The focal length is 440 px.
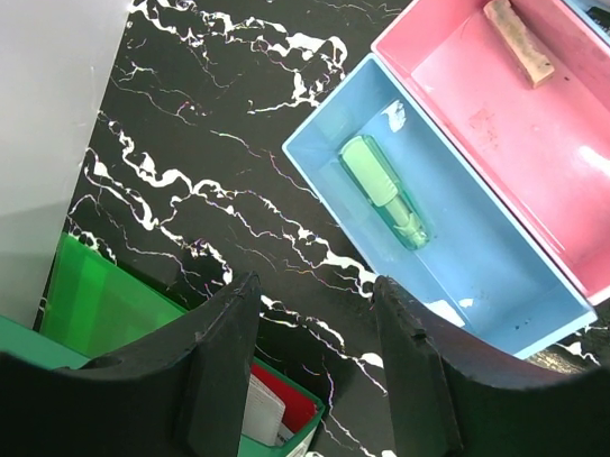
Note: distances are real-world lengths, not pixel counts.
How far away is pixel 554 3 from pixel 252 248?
0.256m

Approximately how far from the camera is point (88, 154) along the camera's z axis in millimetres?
434

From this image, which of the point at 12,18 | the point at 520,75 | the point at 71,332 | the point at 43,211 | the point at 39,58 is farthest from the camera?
the point at 71,332

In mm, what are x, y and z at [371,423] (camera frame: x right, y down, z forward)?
(49, 145, 321)

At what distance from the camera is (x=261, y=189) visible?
1.146 feet

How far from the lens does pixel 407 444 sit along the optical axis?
4.06 inches

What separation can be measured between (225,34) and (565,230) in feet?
0.946

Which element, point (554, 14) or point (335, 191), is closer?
point (554, 14)

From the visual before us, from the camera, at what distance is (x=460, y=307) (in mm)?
284

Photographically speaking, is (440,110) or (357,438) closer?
(440,110)

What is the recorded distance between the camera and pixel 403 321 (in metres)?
0.107

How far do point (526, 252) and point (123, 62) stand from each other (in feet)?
1.225

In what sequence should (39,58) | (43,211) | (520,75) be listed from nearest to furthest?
(520,75), (39,58), (43,211)

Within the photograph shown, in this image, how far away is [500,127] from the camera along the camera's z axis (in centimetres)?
26.3

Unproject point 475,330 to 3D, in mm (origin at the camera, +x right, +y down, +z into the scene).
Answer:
(111, 67, 280)

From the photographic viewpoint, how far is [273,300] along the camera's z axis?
0.351m

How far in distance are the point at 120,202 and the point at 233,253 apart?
134mm

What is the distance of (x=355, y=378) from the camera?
0.324 meters

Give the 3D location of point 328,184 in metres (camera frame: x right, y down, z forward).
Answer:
(0.015, -0.027, 0.267)

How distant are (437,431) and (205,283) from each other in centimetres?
32.3

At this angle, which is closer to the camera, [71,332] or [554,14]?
[554,14]

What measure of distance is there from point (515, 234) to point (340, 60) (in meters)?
0.169

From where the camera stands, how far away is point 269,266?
0.351m
